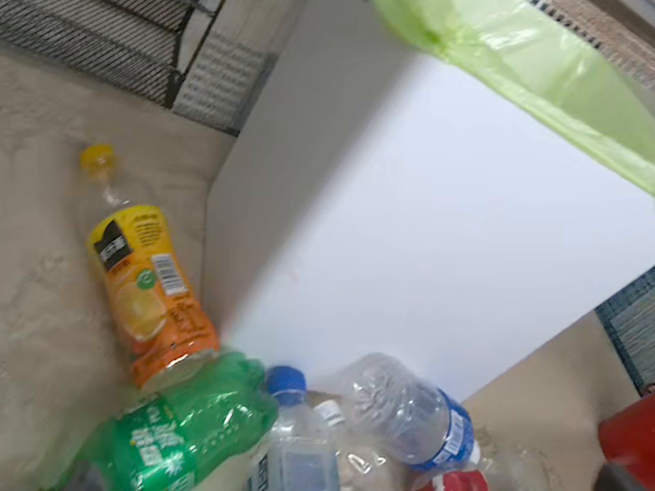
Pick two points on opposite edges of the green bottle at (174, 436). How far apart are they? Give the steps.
True size ≈ 5.6 cm
Opposite edges: (149, 399), (203, 478)
Size in pixels = sqrt((203 - 149)^2 + (478 - 399)^2) = 96 px
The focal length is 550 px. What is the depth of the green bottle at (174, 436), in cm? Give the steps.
Distance from the camera = focal length * true size / size in pixels = 550 * 5.6 / 96 = 32.1 cm
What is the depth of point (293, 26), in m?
0.64
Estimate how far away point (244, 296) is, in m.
0.40
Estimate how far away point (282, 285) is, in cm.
37.8
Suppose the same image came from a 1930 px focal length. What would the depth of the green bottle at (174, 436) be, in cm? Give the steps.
Distance from the camera = focal length * true size / size in pixels = 1930 * 5.6 / 96 = 112.6 cm
